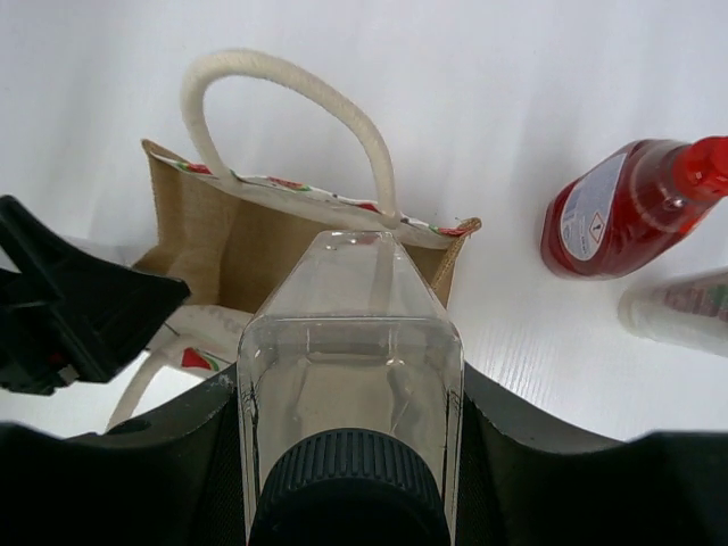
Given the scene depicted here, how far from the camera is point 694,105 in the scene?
1.295 feet

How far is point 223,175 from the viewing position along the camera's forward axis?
0.852ft

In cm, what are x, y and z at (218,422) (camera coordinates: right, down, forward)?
(-2.6, 2.6, 7.9)

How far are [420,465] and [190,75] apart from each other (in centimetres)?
17.9

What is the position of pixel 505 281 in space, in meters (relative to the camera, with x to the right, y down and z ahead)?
(0.127, 0.004, 0.400)

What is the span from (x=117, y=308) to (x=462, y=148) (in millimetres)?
317

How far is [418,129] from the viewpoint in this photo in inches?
16.48

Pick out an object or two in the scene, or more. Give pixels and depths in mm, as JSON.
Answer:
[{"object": "dark cap", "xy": [350, 491], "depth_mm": 72}, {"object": "red bottle", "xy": [626, 209], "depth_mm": 257}]

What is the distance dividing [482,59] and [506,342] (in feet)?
0.869

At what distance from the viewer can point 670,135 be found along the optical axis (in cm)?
39.5

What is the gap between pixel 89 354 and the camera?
0.213 meters

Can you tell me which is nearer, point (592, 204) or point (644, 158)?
point (644, 158)

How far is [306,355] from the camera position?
0.272 feet

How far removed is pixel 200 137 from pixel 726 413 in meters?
0.455

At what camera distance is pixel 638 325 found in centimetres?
36.1

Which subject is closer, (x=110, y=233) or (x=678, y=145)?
(x=678, y=145)

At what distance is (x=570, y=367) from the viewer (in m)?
0.389

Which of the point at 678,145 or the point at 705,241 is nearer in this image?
the point at 678,145
